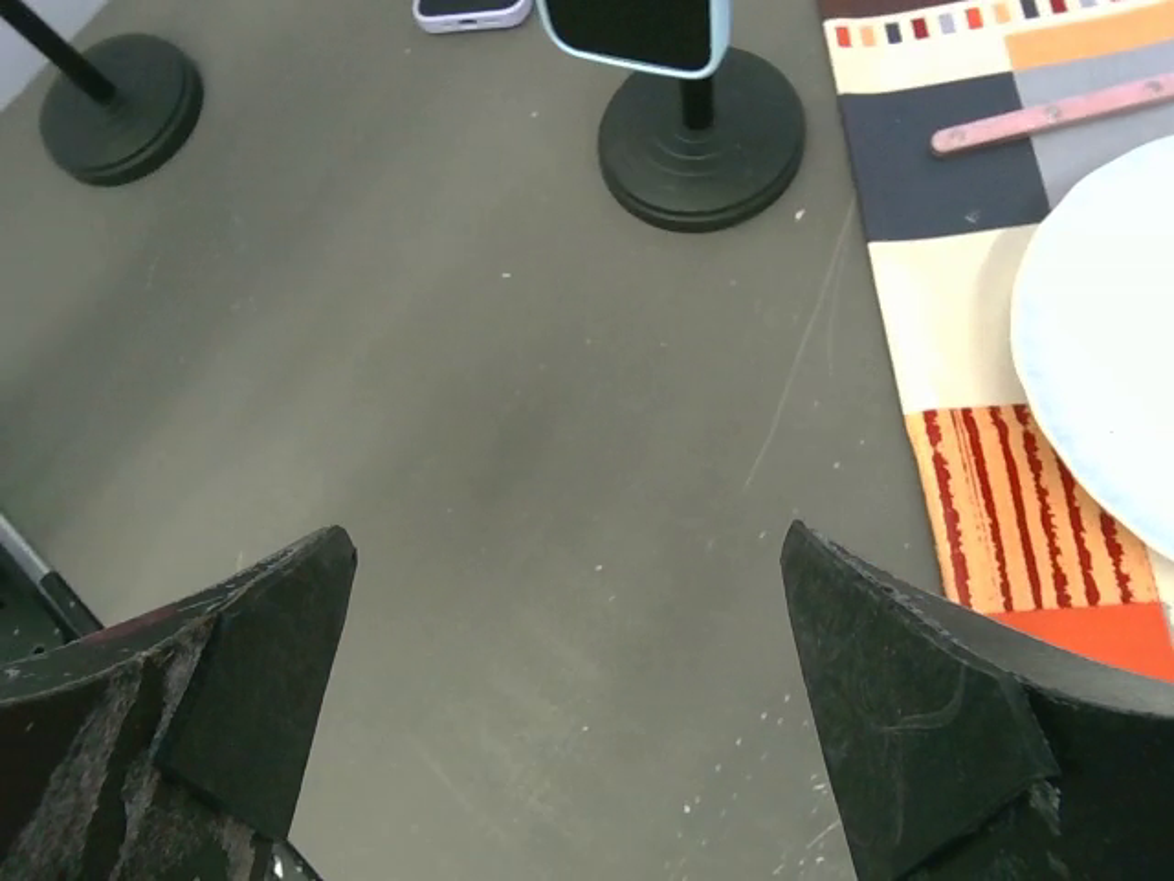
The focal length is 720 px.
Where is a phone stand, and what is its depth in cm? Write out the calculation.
Location: (699, 155)
Endpoints: (601, 170), (804, 120)
Apparent span = sqrt((804 - 601)**2 + (170 - 120)**2) = 209 px
Physical span ~ 11.0 cm
Distance = focal length * physical span / apparent span = 720 * 11.0 / 209 = 37.9 cm
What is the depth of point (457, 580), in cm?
35.6
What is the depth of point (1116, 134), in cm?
35.6
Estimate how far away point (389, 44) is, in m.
0.461
